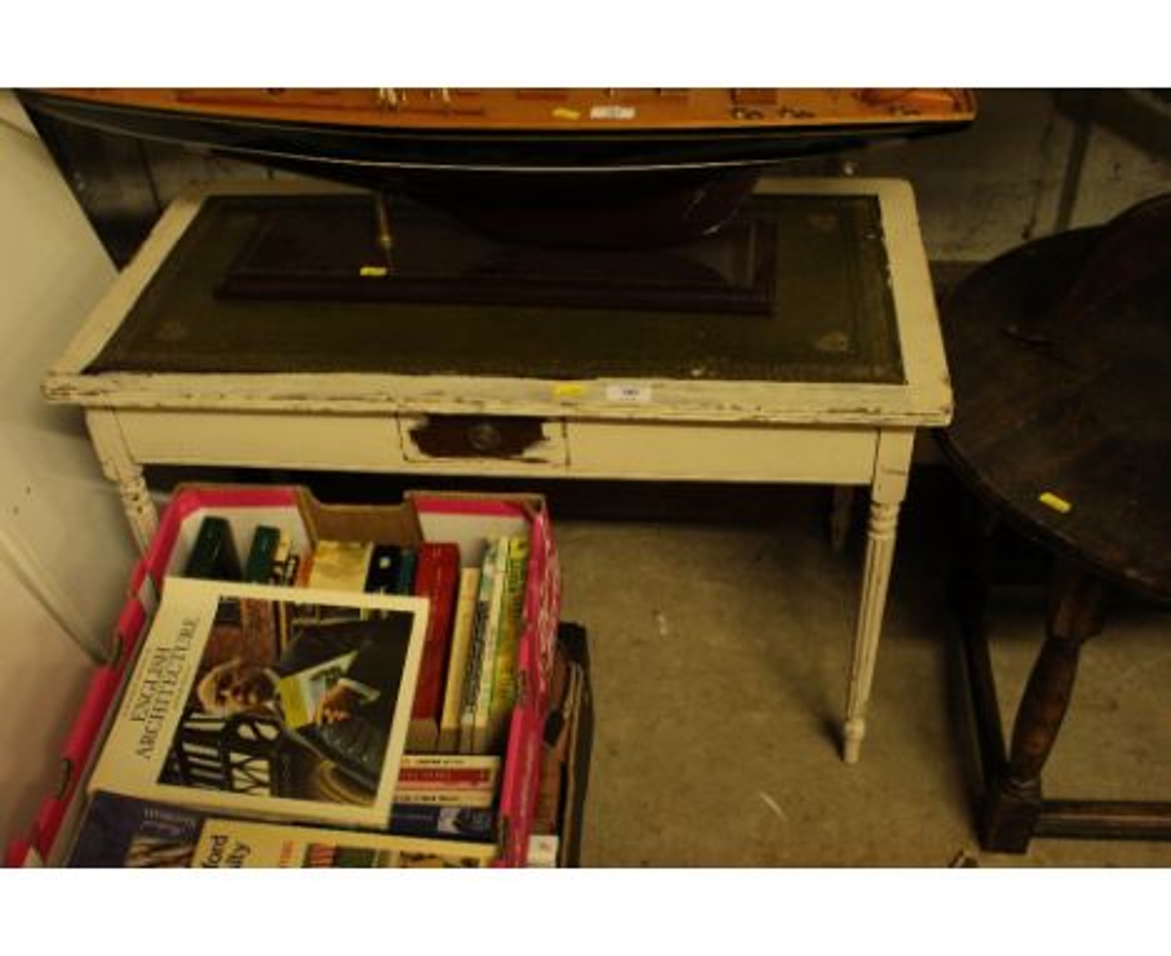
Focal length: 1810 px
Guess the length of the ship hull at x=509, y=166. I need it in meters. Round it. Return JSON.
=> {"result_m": 0.9}
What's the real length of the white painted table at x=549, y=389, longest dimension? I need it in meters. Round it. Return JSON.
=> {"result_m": 0.9}
